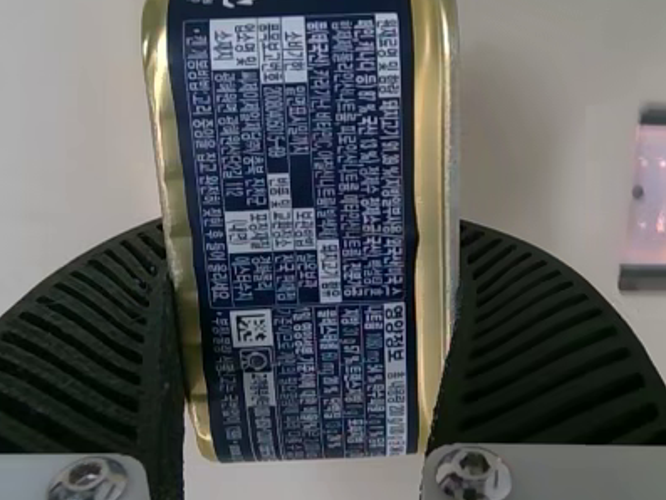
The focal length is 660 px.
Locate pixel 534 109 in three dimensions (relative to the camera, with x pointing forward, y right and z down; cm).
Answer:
(19.7, 6.1, -4.3)

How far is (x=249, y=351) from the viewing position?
0.356 feet

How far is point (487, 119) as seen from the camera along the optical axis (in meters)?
0.196

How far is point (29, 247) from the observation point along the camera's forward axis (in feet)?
0.630

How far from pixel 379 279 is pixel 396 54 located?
0.034 metres

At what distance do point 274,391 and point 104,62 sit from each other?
116 millimetres

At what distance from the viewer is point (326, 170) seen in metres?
0.100

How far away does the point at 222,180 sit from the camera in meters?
0.101

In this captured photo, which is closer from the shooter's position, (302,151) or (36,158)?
(302,151)

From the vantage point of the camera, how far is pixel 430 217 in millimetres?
101

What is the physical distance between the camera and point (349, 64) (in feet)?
0.314

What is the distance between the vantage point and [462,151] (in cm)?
19.8

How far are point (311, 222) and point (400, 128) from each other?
20mm

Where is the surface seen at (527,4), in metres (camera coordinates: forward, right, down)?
(0.189, 0.057, -0.072)

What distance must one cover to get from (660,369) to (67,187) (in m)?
0.201

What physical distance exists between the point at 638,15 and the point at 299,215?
0.149 m

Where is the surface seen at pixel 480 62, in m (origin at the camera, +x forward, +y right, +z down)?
(0.192, 0.044, -0.055)

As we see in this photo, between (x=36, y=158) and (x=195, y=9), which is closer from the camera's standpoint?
(x=195, y=9)

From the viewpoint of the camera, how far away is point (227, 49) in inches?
3.76

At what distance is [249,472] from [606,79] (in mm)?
168

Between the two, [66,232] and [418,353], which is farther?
[66,232]
